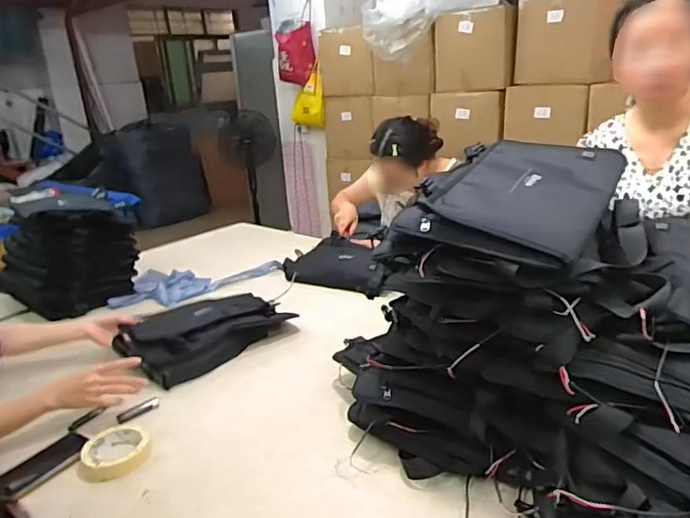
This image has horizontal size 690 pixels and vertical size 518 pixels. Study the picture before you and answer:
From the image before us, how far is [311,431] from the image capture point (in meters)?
0.841

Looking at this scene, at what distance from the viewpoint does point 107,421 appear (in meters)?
0.942

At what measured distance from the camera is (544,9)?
93.42 inches

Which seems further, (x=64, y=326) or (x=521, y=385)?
(x=64, y=326)

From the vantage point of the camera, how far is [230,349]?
1099mm

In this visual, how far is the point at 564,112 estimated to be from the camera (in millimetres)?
2433

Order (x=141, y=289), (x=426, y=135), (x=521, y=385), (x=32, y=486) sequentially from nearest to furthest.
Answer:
(x=521, y=385) < (x=32, y=486) < (x=141, y=289) < (x=426, y=135)

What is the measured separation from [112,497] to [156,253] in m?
0.892

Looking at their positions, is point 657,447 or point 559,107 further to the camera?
point 559,107

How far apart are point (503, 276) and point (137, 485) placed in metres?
0.596

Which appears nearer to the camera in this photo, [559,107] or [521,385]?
[521,385]

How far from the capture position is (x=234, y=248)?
188.1cm

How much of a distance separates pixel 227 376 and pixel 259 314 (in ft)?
0.543

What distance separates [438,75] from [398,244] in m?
2.153

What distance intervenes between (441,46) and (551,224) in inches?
87.25

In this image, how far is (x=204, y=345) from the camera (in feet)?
3.536

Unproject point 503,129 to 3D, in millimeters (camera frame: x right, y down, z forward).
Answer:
(769, -626, 2581)

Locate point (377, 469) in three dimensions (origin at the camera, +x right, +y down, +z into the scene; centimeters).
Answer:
(4.7, 30.7, 77.9)

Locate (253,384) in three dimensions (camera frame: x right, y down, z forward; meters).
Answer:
(-0.167, 0.229, 0.975)

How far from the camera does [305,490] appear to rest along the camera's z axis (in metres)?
0.714

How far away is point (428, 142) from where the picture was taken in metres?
1.601

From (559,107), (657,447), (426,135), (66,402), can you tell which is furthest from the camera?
(559,107)

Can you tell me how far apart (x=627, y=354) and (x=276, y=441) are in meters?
0.489
